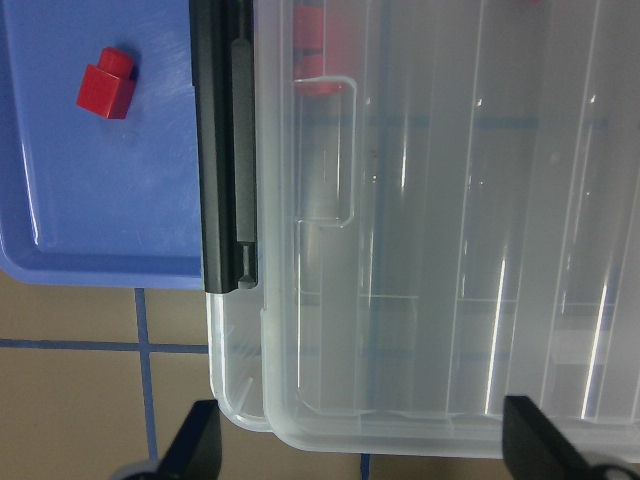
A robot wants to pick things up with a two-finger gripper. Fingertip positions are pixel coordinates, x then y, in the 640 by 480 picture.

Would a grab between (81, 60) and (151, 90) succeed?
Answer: Yes

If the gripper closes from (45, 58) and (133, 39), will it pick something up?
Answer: No

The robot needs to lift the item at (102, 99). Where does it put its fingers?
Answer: [[68, 97], [154, 75]]

